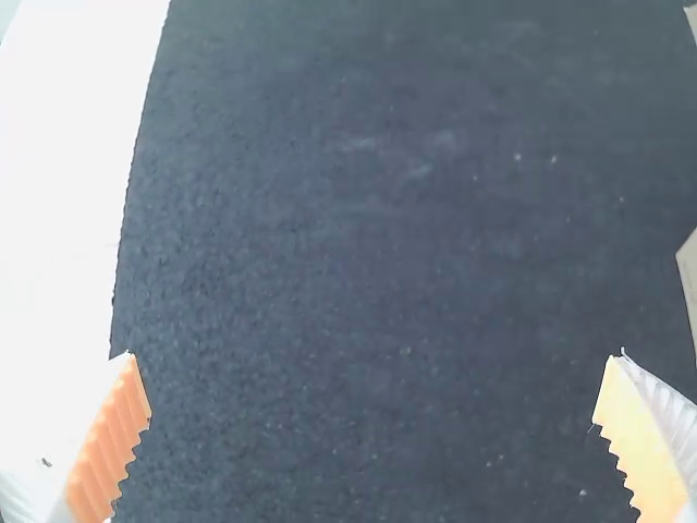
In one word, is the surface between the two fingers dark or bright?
Dark

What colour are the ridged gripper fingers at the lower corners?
They are a pale orange colour.

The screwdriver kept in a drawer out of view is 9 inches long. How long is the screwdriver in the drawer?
The screwdriver is 9 inches long.

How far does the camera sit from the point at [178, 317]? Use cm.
38.0 cm

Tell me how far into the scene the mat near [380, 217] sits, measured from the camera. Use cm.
39.7 cm

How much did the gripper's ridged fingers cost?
The photo can't tell me that.

